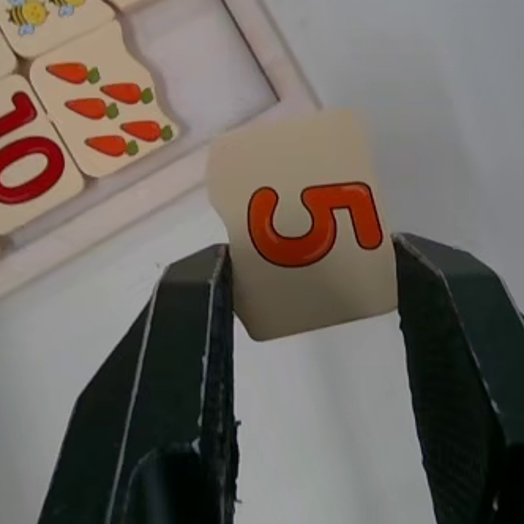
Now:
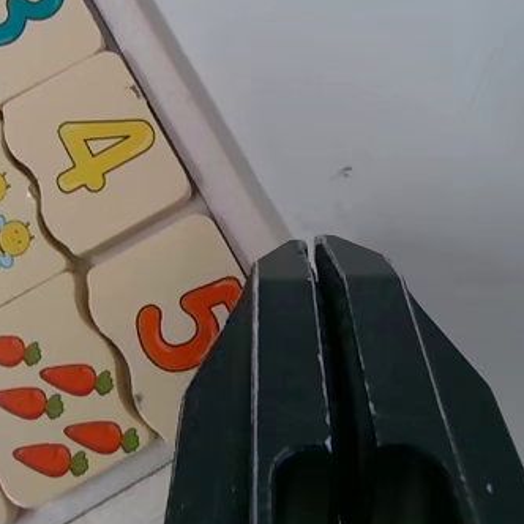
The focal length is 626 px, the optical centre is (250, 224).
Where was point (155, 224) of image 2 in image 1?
out of view
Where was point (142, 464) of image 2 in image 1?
[176, 149]
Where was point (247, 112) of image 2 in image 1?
out of view
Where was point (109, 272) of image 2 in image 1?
[145, 20]
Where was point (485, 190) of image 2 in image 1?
out of view
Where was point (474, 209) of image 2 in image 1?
out of view
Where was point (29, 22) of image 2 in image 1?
out of view
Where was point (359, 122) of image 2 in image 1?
out of view
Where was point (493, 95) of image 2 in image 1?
out of view
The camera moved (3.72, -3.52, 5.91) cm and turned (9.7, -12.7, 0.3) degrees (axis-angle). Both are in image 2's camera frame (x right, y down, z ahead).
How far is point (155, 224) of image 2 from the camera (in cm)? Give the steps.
In image 1: out of view, so can't triangulate
Estimated depth ~ 12.2 cm
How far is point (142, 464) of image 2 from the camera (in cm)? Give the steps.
In image 1: (176, 149)
Lens distortion: small
With the camera's turn undone = (176, 149) rotated by (-9.7, 12.7, -0.3) degrees = (316, 256)
Shift in y = 256 - 464 = -208 px
Pixels from centre = 256 - 224 = 32 px
Depth = (focal length * move down - pixels from centre * move ahead) / shift = (626 * (-3.52) - 32 * 5.91) / (-208) = (-2203.52 - 189.12) / (-208) = -2392.64 / (-208) = 11.5 cm
